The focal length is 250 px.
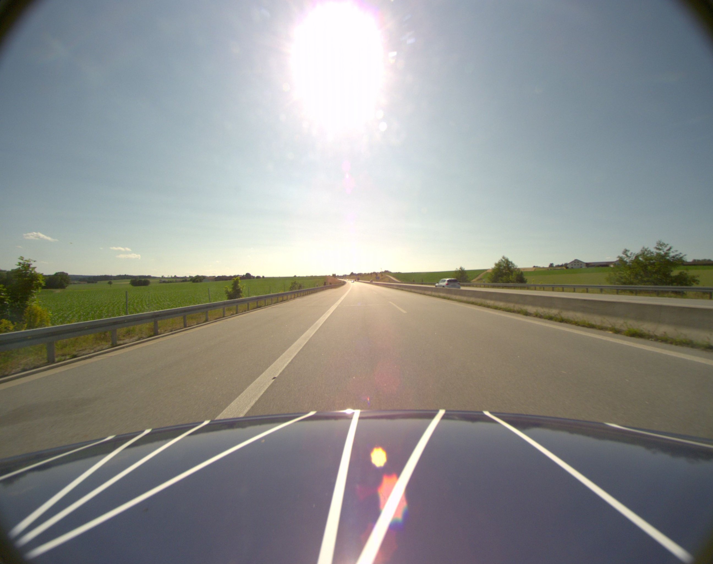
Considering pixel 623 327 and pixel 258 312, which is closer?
pixel 623 327

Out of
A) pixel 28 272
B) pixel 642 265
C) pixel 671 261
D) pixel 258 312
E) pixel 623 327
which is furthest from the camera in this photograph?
pixel 642 265

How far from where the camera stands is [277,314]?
13.3 m

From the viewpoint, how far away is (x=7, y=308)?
864 centimetres

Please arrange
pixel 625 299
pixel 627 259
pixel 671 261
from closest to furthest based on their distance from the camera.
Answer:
pixel 625 299 → pixel 671 261 → pixel 627 259

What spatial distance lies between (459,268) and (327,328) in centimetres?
5801

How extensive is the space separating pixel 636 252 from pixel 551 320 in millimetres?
24483

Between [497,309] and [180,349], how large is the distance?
1274cm

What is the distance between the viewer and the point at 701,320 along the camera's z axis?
505cm

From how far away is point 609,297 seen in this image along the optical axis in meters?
18.2

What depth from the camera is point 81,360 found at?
5.82 meters

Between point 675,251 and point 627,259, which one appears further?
point 627,259

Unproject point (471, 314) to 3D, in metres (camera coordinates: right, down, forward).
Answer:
(5.11, 1.33, 11.26)

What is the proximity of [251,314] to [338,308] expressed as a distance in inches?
195

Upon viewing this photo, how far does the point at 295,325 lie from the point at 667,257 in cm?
3097

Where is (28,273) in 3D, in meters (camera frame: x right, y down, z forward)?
(-12.50, -0.41, 9.50)

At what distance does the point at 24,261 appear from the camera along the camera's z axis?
9.54m

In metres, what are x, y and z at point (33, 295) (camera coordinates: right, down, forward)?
(-12.17, 0.39, 9.38)

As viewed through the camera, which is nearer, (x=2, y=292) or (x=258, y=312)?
(x=2, y=292)

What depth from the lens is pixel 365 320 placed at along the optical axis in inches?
408

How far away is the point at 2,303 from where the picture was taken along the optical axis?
8560 millimetres

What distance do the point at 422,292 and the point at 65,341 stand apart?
24.9 meters

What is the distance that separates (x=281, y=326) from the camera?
9.63m
